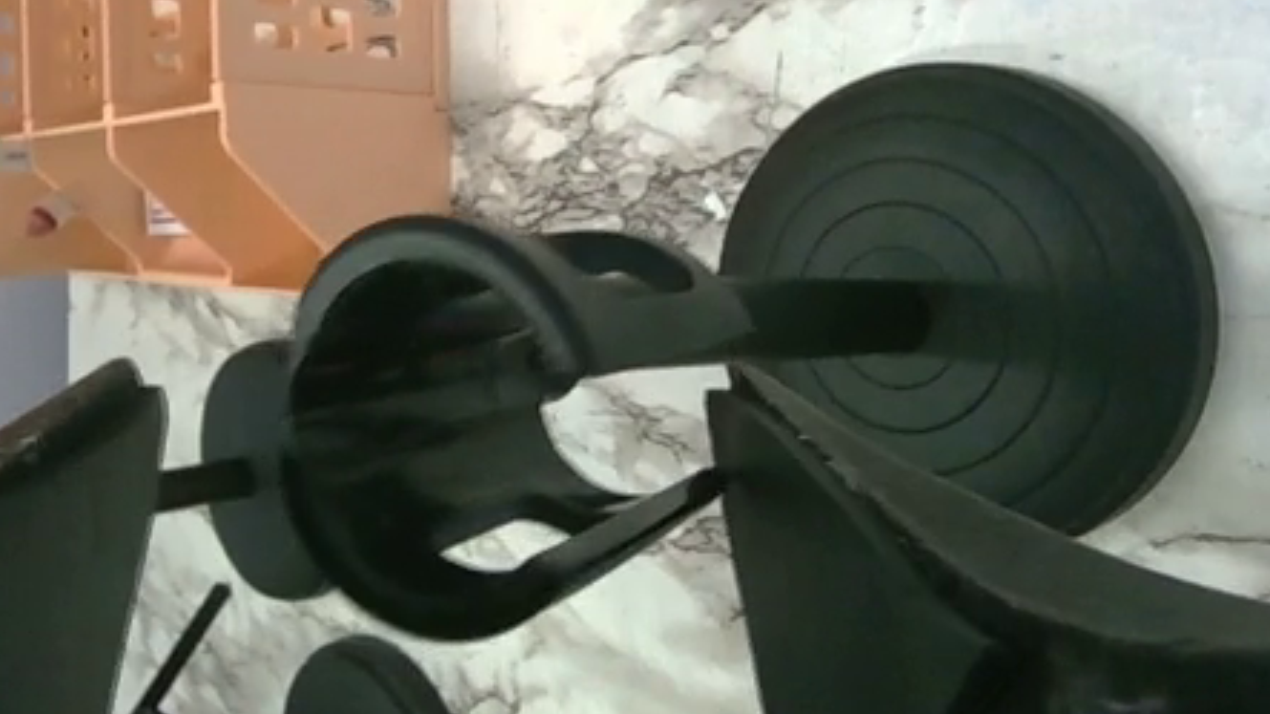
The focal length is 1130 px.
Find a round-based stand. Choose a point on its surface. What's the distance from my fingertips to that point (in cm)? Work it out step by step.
Where the fingertips would meet: at (432, 397), depth ≈ 14.9 cm
Round-based stand: at (987, 184), depth ≈ 23.8 cm
Forward = object depth − fingertip depth = 23.8 − 14.9 = 8.9 cm
Right of the fingertips ≈ 11.5 cm
Down from the fingertips ≈ -3.3 cm
Total distance = √(forward² + right² + down²) = √(8.9² + 11.5² + (-3.3)²) = 14.9 cm
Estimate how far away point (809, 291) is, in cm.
22.0
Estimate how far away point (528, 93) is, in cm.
36.4
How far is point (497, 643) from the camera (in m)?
0.386
